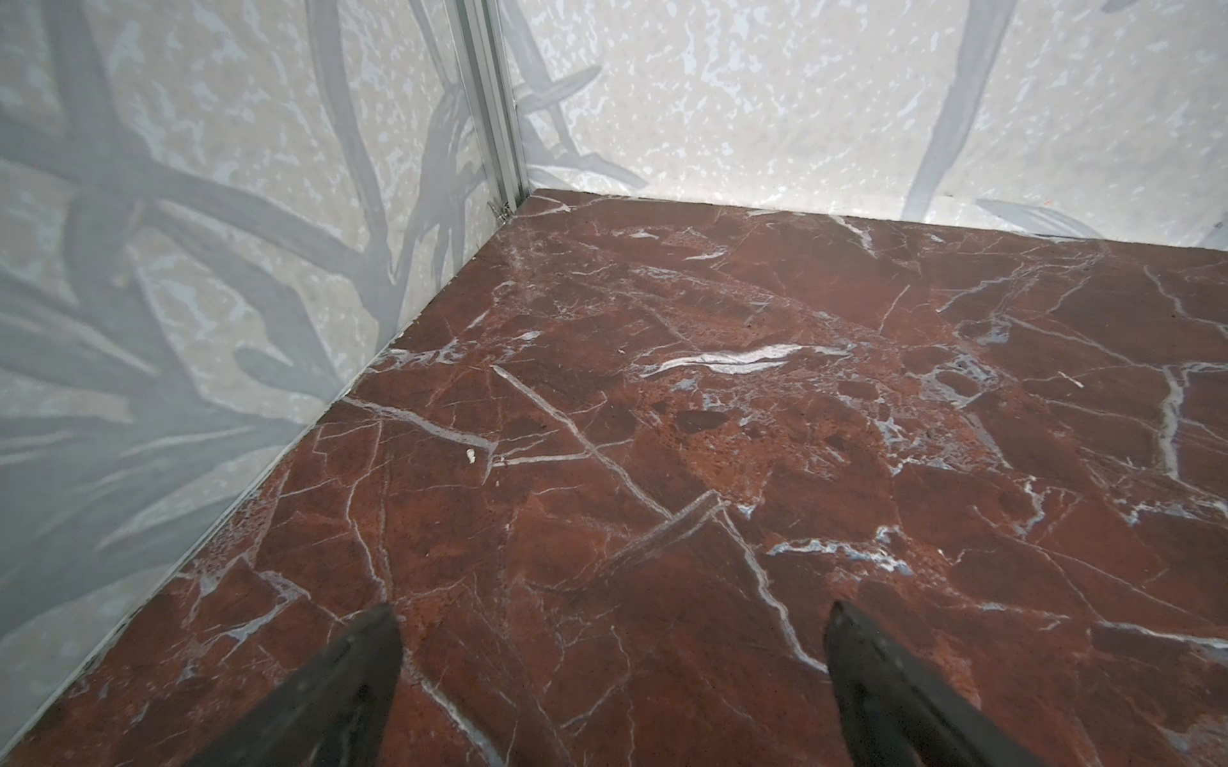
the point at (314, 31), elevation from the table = 5.6 inches
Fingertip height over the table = 3.1 inches
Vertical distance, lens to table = 7.2 inches
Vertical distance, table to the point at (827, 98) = 2.7 inches
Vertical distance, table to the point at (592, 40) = 4.2 inches
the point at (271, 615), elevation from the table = 0.0 inches
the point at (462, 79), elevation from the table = 3.4 inches
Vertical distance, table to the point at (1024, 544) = 0.0 inches
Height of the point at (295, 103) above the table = 4.5 inches
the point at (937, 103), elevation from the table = 2.7 inches
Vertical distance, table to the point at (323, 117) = 4.0 inches
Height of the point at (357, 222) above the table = 1.5 inches
